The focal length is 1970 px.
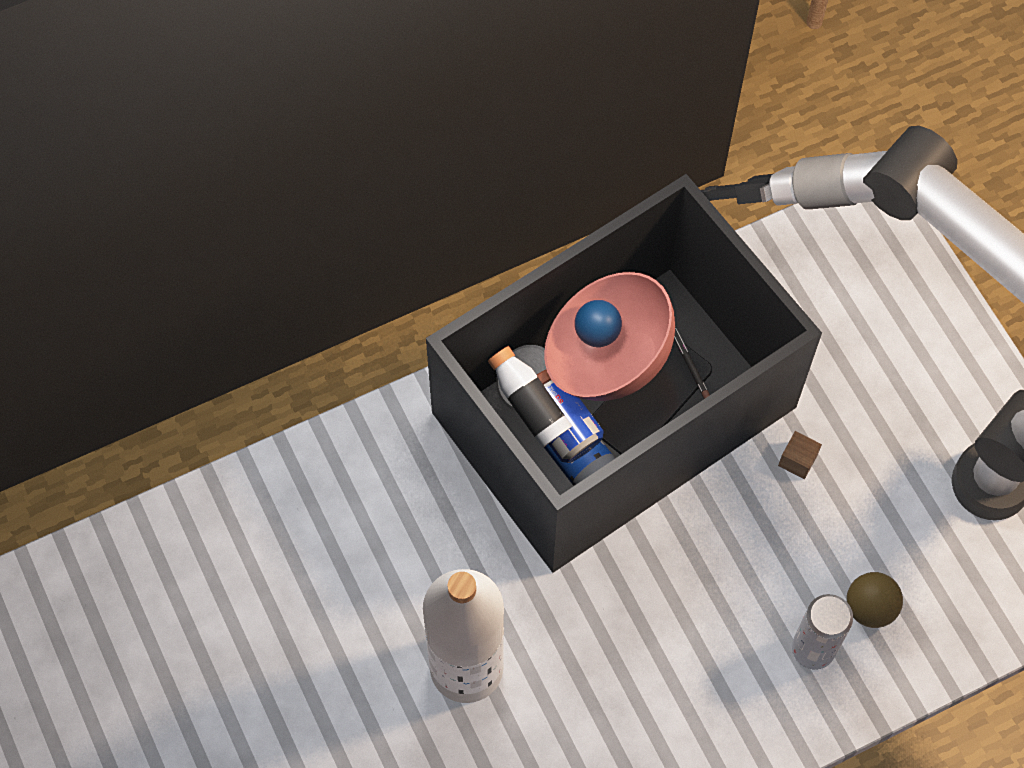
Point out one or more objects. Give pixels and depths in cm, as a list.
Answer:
- cube (799, 455): 242.1 cm
- phone (650, 402): 241.2 cm

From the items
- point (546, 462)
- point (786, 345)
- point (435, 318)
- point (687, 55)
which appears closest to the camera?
point (786, 345)

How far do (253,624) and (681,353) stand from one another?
616mm

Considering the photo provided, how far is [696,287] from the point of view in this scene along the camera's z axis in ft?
8.258

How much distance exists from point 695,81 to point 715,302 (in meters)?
0.611

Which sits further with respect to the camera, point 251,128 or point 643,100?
point 643,100

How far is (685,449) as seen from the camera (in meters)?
2.322

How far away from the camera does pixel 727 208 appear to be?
330.1 centimetres

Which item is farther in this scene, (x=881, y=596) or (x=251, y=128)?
(x=251, y=128)

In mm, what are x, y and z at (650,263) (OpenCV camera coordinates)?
(176, -153, 2501)

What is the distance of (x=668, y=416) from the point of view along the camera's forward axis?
7.885 ft

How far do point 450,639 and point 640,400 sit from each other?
1.485ft

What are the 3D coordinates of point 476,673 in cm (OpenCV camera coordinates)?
(-4.0, 32.7, 222.1)

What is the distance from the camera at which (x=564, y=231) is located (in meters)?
3.223

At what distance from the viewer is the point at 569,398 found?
2320mm

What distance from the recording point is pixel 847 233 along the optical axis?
259.0 centimetres

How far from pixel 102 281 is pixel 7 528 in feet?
1.873

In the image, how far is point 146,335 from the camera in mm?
2873
